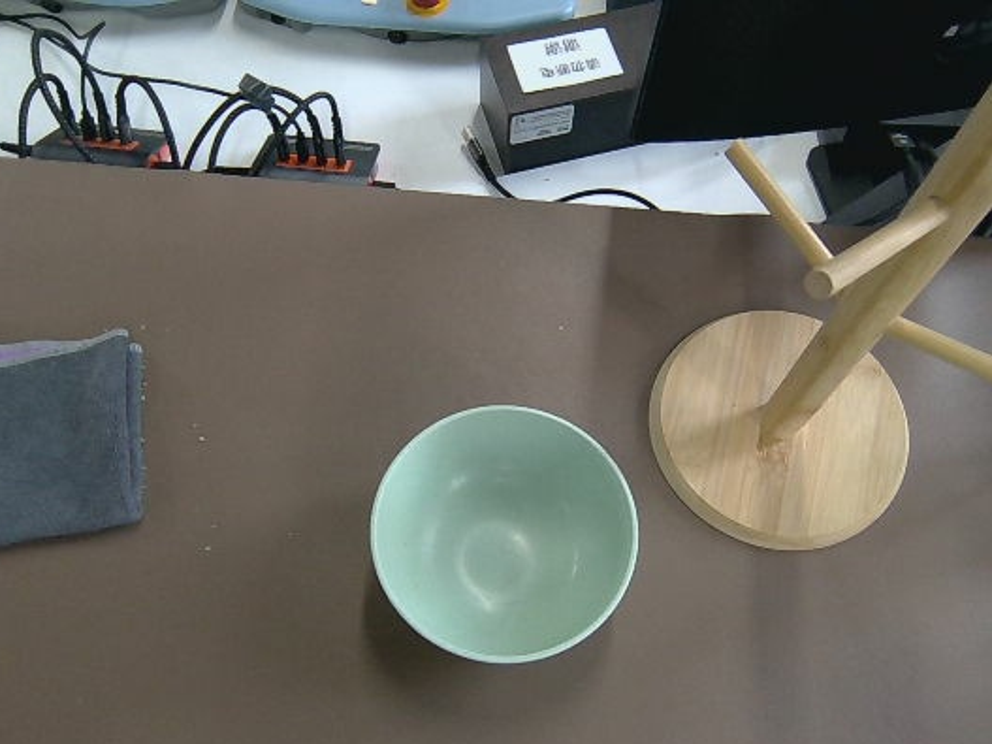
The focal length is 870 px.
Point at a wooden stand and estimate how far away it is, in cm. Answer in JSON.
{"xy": [776, 415], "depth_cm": 48.2}
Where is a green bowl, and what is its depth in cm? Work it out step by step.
Position in the image: (505, 513)
Endpoints: (371, 534), (637, 534)
Apparent size = 637 − 371 = 266 px
Physical size ≈ 13.3 cm
Distance = focal length × physical size / apparent size = 870 × 13.3 / 266 = 43.5 cm
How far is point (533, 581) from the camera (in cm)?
47.0
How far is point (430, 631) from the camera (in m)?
0.418
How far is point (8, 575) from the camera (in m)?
0.483
